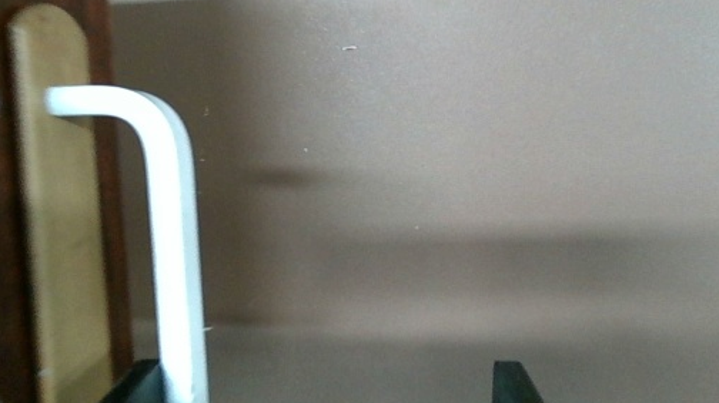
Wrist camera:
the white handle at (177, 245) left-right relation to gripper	Left
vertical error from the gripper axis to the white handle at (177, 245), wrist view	Up: 43 mm
